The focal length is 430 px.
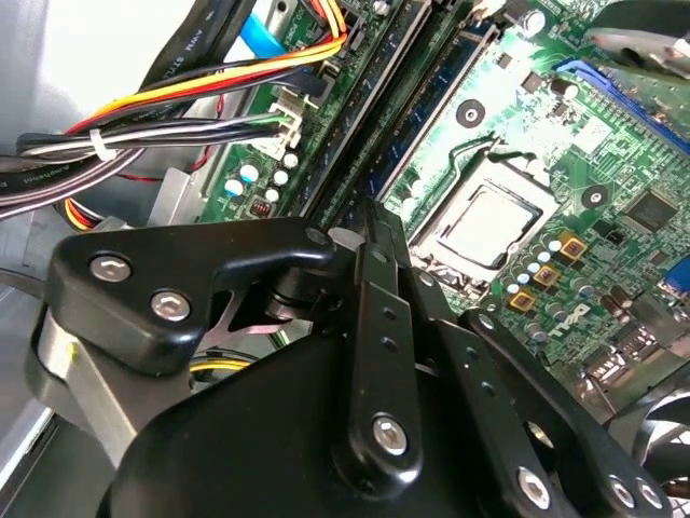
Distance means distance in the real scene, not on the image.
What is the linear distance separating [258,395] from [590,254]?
0.661 ft

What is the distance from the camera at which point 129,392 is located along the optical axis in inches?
2.66

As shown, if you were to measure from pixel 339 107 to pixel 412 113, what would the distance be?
29mm

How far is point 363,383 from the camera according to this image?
0.072m

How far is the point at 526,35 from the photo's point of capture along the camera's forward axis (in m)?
0.160

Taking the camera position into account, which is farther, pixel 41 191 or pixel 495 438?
pixel 41 191

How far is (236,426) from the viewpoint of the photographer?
2.48 inches

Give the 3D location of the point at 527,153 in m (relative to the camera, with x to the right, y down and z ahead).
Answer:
(0.080, -0.044, 0.184)

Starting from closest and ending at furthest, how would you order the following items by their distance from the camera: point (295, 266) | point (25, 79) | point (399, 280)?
point (295, 266)
point (399, 280)
point (25, 79)

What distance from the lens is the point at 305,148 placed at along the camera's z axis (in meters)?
0.176

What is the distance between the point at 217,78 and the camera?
119 mm

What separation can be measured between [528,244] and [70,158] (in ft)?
0.621

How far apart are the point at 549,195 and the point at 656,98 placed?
0.193ft

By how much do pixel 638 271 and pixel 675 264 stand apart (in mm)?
18

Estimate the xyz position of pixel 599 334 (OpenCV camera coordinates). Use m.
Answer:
(0.148, 0.045, 0.244)

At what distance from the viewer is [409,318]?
3.88 inches

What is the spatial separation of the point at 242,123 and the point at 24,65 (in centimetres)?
11.7

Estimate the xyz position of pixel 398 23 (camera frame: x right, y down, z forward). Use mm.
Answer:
(19, -80, 146)

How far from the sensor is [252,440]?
0.204 ft

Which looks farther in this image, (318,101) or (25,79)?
(25,79)

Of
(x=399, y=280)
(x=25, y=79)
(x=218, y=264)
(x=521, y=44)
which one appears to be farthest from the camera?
(x=25, y=79)

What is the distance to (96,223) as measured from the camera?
17.7 cm
